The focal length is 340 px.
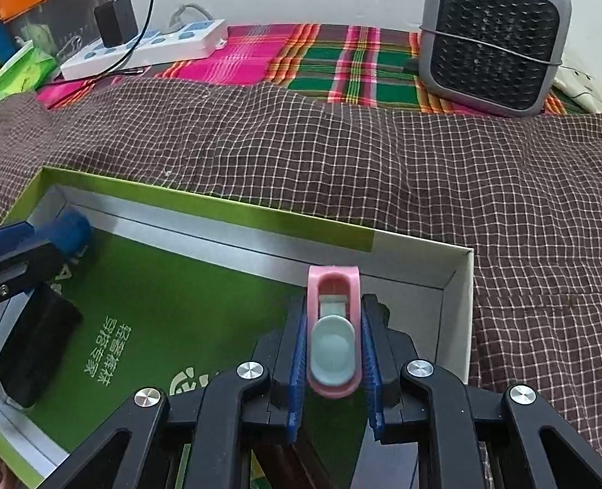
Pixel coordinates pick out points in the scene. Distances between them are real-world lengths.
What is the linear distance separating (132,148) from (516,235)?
10.07 inches

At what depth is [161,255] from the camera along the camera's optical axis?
162 mm

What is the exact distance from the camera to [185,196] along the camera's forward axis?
13.8 centimetres

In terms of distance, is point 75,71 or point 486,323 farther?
point 75,71

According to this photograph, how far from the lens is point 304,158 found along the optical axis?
0.185 m

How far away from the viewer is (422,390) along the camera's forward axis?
0.070m

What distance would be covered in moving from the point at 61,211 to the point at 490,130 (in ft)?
0.963

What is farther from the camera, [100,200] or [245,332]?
[100,200]

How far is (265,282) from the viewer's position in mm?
150

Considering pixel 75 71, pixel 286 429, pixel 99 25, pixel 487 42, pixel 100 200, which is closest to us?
pixel 286 429

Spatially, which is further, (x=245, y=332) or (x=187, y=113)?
(x=187, y=113)

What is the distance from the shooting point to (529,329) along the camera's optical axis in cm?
12.8

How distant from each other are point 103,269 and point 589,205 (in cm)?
28.9

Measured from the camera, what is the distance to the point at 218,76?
0.961 ft

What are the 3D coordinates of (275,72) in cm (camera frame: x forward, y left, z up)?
(29.2, 2.7, 16.3)

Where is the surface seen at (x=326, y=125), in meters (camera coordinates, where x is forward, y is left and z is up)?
(0.192, -0.014, 0.071)

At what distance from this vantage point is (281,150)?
18.9 centimetres

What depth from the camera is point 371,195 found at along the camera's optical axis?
0.563 ft

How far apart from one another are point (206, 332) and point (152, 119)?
0.177 meters

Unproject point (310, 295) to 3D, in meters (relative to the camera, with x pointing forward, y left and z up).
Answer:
(0.112, -0.003, -0.017)

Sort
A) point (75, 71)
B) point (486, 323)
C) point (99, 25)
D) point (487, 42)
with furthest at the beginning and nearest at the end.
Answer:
point (75, 71) → point (99, 25) → point (487, 42) → point (486, 323)

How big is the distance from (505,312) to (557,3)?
217 millimetres

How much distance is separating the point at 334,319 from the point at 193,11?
45.4 centimetres
